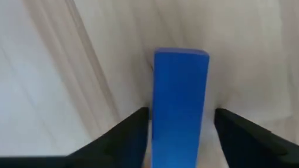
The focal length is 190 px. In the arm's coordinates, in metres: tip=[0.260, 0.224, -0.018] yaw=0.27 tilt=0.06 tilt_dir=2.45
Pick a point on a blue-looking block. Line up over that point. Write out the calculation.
Blue-looking block: at (180, 79)
Where the gripper would land: (186, 115)
Gap right in the picture ≈ -0.005 m
Gap up in the picture ≈ 0.027 m
Picture right, in the arm's axes = (cos(yaw), sin(yaw)) = (cos(0.27), sin(0.27)) = (0.964, 0.267)
Picture up, in the arm's axes = (-sin(yaw), cos(yaw)) = (-0.267, 0.964)
Move = gap right × picture right + gap up × picture up = -0.005 × (0.964, 0.267) + 0.027 × (-0.267, 0.964) = (-0.012, 0.025) m
New position = tip + move = (0.260, 0.224) + (-0.012, 0.025) = (0.248, 0.249) m
Length of the move = √((-0.012)² + 0.025²) = 0.028 m
Lined up to begin with (within 0.02 m)? 0.028 ≥ 0.02, so no
